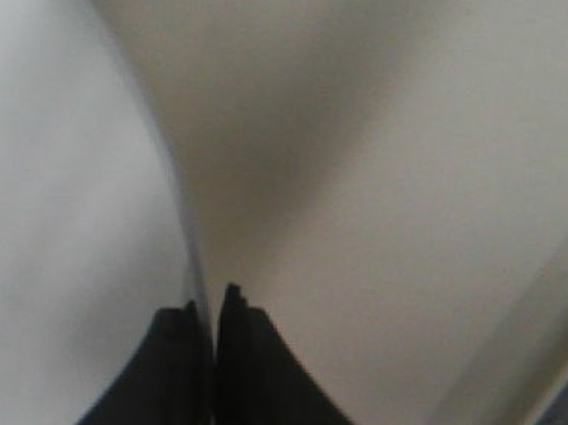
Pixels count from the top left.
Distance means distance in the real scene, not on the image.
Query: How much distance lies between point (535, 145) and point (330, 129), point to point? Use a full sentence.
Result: In the real scene, point (535, 145) and point (330, 129) are separated by 5.6cm, point to point.
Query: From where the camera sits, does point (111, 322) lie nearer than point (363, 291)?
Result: Yes
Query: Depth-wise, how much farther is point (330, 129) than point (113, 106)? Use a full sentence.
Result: Behind point (113, 106), at a greater camera distance, sits point (330, 129), by 5.4cm.
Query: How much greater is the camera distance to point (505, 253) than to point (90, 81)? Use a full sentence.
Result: Point (505, 253) is more remote from the camera than point (90, 81) by 4.9cm.
